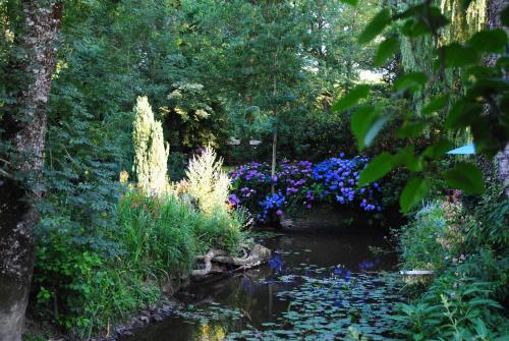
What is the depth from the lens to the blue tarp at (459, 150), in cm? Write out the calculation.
Edges: (446, 152), (475, 149)
Real size across the view ≈ 25.6 cm
Size in the image = √((475 - 446)² + (152 - 149)²) = 29 px
Focal length ≈ 520 px
Distance from the camera = focal length × real size / size in the image = 520 × 25.6 / 29 = 459.0 cm
